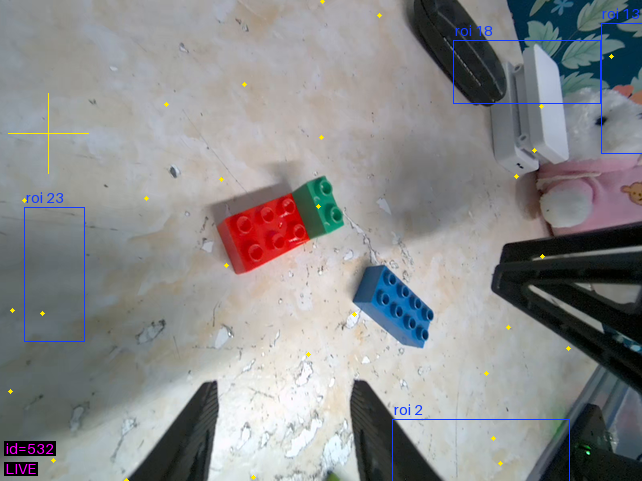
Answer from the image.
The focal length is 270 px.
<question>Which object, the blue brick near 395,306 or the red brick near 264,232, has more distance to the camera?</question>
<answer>The blue brick</answer>
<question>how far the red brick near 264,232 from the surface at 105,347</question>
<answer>9.8 cm</answer>
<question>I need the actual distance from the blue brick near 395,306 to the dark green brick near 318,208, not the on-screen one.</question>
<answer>9.5 cm</answer>
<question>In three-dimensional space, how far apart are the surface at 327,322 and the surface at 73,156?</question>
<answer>17.8 cm</answer>
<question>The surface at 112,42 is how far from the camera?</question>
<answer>14.5 cm</answer>
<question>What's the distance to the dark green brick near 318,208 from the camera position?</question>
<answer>16.6 cm</answer>
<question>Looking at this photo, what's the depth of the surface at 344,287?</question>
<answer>21.2 cm</answer>
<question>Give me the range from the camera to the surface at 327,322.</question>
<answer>19.7 cm</answer>
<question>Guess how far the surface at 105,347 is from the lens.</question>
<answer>12.0 cm</answer>
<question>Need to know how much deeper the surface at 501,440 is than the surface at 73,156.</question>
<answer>16.8 cm</answer>
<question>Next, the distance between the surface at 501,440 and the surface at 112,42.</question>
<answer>44.8 cm</answer>
